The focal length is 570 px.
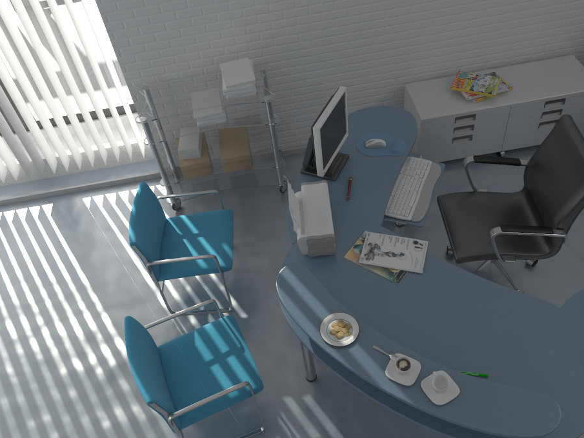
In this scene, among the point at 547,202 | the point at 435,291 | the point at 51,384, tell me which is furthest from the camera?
the point at 51,384

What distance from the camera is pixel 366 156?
10.7 feet

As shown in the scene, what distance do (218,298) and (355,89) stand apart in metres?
1.80

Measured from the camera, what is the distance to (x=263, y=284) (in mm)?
3677

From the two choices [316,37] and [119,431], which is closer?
[119,431]

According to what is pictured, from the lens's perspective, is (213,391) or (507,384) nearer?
(507,384)

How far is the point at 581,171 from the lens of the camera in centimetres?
284

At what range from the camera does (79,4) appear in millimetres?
4031

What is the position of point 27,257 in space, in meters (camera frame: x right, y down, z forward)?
(-1.89, 0.28, 4.05)

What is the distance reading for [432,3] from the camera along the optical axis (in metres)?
3.77

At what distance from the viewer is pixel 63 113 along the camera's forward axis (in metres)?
4.60

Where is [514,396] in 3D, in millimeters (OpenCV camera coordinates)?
(814, 649, 2100)

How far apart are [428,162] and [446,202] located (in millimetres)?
298

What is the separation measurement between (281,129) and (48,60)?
5.55ft

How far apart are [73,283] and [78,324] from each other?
35cm

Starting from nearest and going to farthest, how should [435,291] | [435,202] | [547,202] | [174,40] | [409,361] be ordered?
[409,361] → [435,291] → [547,202] → [174,40] → [435,202]

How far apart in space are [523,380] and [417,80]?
99.5 inches

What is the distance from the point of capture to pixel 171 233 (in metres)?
3.53

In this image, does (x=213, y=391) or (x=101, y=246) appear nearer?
(x=213, y=391)

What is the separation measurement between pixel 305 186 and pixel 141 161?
2.14m

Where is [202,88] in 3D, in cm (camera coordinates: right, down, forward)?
(-59, -86, 375)

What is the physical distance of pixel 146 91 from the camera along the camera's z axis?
3.79m

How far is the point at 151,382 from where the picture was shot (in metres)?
2.57
